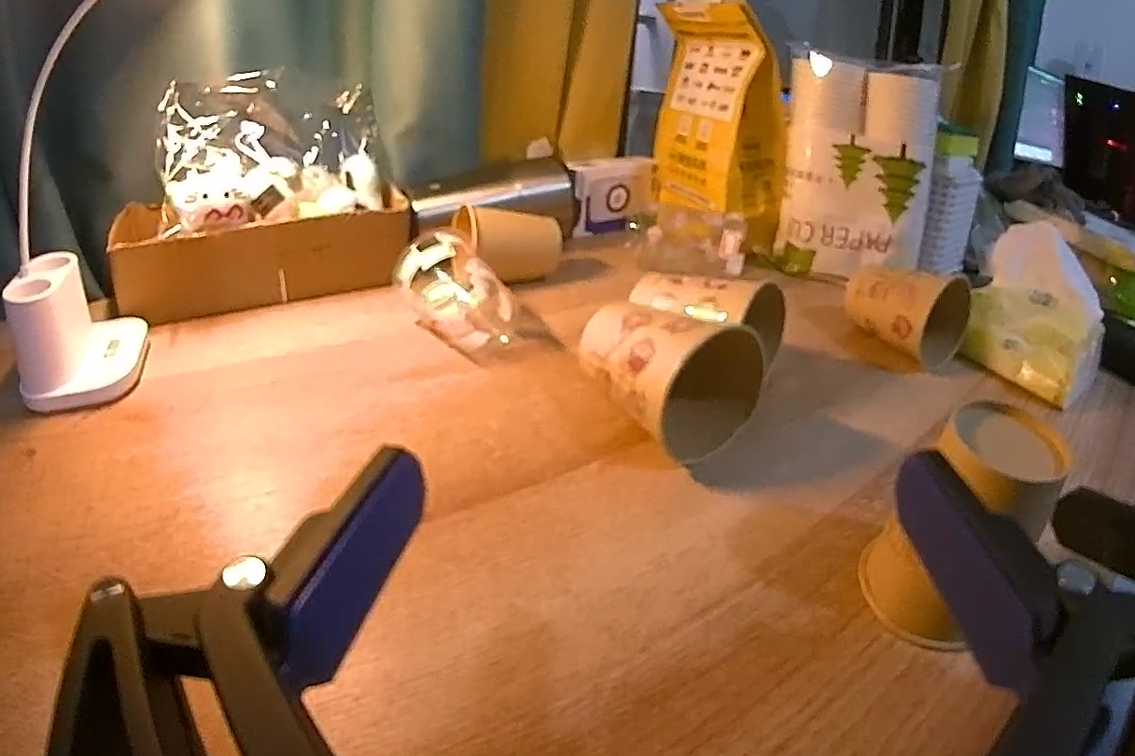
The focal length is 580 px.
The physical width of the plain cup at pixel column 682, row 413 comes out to 6.2 cm.
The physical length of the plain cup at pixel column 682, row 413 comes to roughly 9.5 cm.
